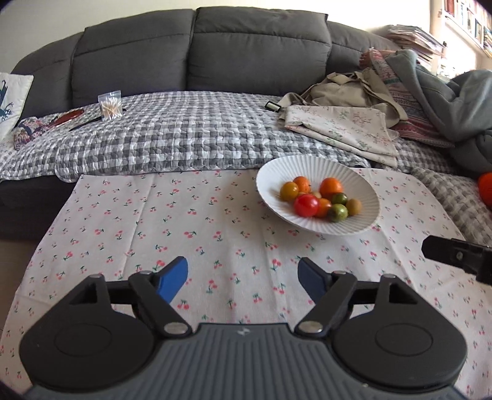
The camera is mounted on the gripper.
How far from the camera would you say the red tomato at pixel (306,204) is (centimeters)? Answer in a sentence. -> From where the picture was taken, the red tomato at pixel (306,204) is about 32.6 centimetres away.
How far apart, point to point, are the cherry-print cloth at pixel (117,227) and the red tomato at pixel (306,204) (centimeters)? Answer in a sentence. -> Taking depth into account, the cherry-print cloth at pixel (117,227) and the red tomato at pixel (306,204) are 29.8 centimetres apart.
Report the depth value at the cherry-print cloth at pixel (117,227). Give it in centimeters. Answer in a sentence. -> From the lens, the cherry-print cloth at pixel (117,227) is about 33.0 centimetres away.
